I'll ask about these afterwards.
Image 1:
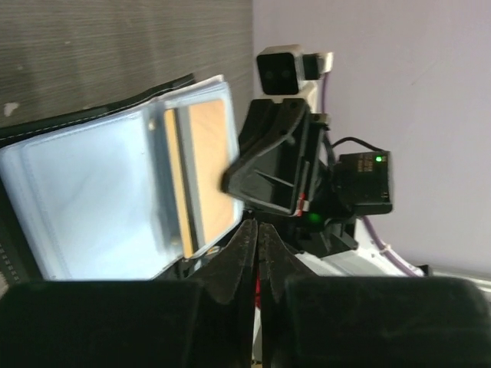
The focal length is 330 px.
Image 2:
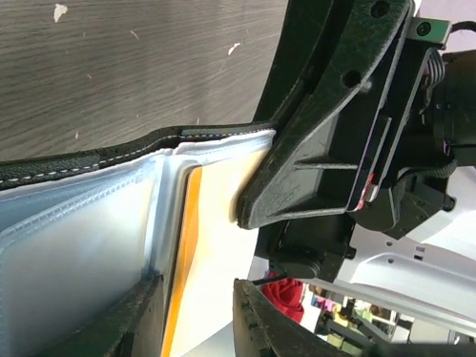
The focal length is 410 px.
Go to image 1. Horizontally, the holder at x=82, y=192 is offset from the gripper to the left.
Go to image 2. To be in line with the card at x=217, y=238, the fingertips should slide 0.3 inches to the right.
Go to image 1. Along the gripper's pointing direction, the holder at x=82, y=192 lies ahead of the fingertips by 0.2 inches.
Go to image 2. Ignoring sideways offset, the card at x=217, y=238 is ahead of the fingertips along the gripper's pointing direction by 0.8 inches.
